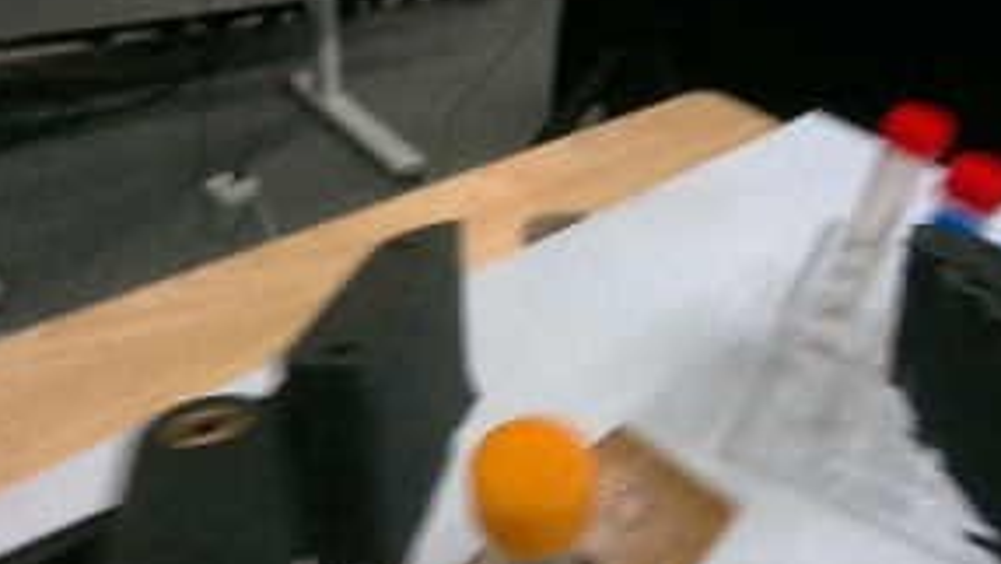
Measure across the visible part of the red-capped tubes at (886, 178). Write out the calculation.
True size: about 5.5 cm
Edges: (851, 234), (933, 104)
Size in the image = sqrt((933 - 851)^2 + (234 - 104)^2) = 154 px
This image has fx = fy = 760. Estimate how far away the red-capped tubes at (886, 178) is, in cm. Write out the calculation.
Depth = focal length * true size / size in the image = 760 * 5.5 / 154 = 27.1 cm
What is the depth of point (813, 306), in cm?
26.2
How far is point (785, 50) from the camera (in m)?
1.255
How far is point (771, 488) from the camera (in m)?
0.284
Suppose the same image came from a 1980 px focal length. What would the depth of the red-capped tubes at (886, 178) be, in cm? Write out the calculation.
Depth = focal length * true size / size in the image = 1980 * 5.5 / 154 = 70.7 cm
